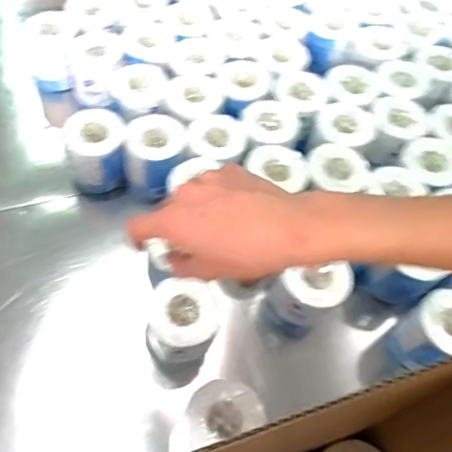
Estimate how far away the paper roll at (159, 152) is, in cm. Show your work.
Edges: (155, 113), (155, 201)
Actual span ≈ 14.9 cm
Apparent span = 201 - 113 = 88 px
Focal length ≈ 490 px
Distance = focal length × actual span / apparent span = 490 × 14.9 / 88 = 83.0 cm
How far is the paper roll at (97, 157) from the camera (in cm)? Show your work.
Edges: (93, 108), (93, 195)
Actual span ≈ 14.8 cm
Apparent span = 195 - 108 = 87 px
Distance = focal length × actual span / apparent span = 490 × 14.8 / 87 = 83.4 cm
